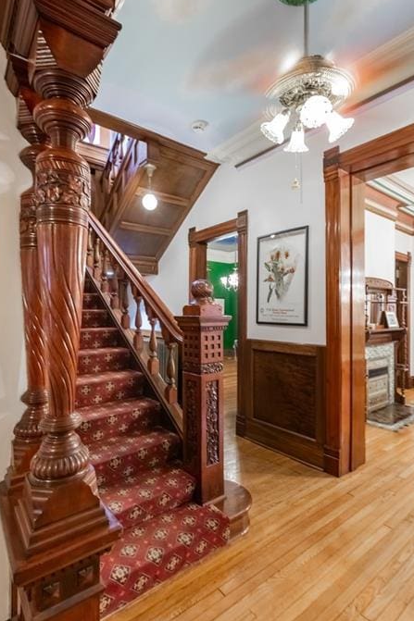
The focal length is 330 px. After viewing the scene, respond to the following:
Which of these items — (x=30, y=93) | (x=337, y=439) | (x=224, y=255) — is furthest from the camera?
(x=224, y=255)

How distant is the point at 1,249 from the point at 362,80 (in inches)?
102

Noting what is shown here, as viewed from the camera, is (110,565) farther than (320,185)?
No

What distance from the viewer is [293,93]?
1.91m

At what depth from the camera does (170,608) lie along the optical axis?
1.45 meters

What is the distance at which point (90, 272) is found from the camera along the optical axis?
3277 millimetres

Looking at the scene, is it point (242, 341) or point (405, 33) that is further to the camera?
point (242, 341)

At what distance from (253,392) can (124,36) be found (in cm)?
306

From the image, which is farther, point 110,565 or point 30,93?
point 110,565

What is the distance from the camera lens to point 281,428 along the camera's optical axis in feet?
10.2

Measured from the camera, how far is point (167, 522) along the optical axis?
5.73 feet

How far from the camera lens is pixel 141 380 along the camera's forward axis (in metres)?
2.52

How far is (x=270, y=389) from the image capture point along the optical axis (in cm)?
324

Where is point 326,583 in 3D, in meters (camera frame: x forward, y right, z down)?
(1.59, 0.57, 1.32)

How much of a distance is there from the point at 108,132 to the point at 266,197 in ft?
10.9

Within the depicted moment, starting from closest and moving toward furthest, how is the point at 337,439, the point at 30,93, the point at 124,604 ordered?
the point at 30,93, the point at 124,604, the point at 337,439

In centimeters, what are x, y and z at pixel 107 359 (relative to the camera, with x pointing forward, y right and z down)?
(262, -80, 40)

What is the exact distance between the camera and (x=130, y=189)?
380cm

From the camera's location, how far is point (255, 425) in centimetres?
337

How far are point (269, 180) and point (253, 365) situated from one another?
1.87 metres

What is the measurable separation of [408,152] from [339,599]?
269cm

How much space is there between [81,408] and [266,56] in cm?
262

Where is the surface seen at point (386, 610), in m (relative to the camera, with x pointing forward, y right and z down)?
(1.46, 0.79, 1.32)
